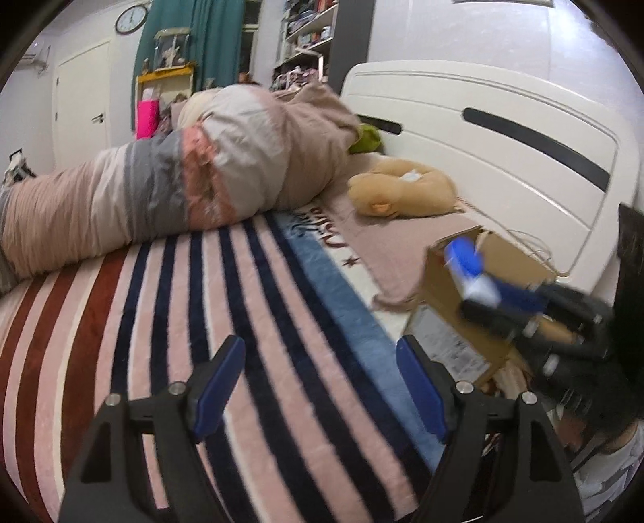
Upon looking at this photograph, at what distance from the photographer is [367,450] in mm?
232

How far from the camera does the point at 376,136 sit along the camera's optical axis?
843 millimetres

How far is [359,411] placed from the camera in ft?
0.904

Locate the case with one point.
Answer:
[469, 261]

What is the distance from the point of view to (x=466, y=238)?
310 mm

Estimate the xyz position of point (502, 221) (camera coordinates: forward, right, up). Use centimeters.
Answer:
(57.5, 53.5, 14.9)

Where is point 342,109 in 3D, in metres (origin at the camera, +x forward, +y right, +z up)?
(0.613, 0.065, 0.480)

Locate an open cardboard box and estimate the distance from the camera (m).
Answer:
[503, 261], 0.322 m

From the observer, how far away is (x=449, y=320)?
0.271 m

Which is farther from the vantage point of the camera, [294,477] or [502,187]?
[502,187]

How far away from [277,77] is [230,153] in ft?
7.321

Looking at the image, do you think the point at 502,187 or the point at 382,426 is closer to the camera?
the point at 382,426

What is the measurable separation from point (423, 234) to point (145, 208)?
0.609m

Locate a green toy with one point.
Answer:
(366, 138)

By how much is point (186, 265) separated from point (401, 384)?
46.1cm

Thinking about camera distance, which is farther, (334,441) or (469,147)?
(469,147)

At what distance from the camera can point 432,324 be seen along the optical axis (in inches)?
11.84

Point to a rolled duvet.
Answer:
(181, 181)

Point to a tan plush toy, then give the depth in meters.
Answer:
(403, 193), 0.519 meters

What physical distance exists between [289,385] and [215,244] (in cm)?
38.4

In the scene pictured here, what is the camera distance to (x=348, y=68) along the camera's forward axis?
1110 millimetres

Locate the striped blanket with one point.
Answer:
(201, 301)

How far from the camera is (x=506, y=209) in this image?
0.552 meters
